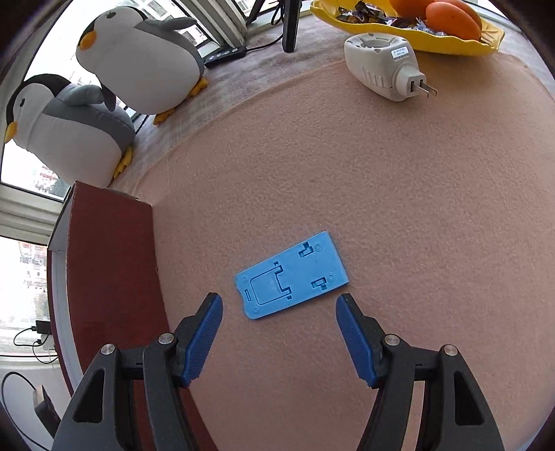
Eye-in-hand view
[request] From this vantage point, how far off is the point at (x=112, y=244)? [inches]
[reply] The point at (x=112, y=244) sits about 6.0 in away.
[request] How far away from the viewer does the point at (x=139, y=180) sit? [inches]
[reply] I'd say 9.5 in.
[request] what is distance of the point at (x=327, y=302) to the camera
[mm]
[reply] It's 136 mm away.
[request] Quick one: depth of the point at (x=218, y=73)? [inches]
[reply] It's roughly 9.0 in from the lens.
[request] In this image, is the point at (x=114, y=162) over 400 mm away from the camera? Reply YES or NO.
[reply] NO
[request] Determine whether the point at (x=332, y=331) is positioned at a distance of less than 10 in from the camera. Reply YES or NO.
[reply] YES
